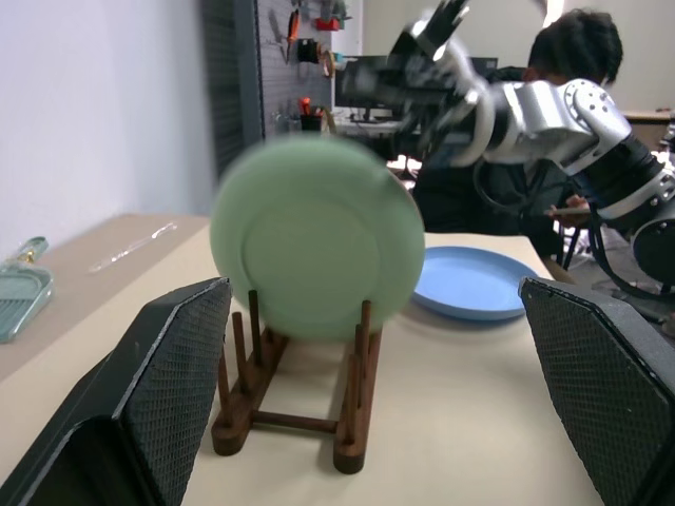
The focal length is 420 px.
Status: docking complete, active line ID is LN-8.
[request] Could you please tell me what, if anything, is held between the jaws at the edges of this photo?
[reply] Nothing
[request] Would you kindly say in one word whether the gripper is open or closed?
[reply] Open
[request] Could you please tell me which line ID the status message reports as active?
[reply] The active line ID is LN-8.
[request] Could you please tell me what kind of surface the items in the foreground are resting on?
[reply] A pale beige tabletop
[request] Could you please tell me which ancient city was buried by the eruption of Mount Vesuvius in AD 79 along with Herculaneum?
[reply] Pompeii
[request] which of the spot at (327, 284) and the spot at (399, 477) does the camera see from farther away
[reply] The spot at (327, 284)
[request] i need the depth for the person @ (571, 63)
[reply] Approximately 35.8 inches
